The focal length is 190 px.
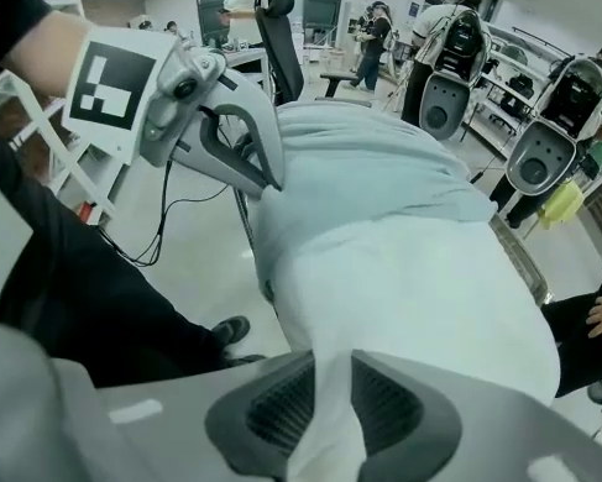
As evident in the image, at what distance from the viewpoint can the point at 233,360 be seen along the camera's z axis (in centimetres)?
75.5

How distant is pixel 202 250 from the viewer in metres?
1.144

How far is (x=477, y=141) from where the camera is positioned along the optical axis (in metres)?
1.955

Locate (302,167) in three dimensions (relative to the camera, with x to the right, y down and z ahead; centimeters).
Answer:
(0.0, -7.1, 17.7)

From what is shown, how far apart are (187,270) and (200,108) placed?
116.3 centimetres

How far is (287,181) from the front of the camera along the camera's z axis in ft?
0.572

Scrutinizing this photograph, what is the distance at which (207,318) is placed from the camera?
3.024 feet

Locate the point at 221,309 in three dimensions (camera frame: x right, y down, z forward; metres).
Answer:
(-0.429, 0.353, 0.938)

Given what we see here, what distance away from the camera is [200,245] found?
1164mm

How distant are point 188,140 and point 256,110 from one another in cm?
6.4

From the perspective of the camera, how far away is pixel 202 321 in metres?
0.912

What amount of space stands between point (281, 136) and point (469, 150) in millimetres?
3010

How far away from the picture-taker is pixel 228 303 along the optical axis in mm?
954

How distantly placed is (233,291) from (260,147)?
959 millimetres

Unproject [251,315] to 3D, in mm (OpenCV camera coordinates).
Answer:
(-260, 372, 904)

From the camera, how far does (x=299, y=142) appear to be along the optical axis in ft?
0.626
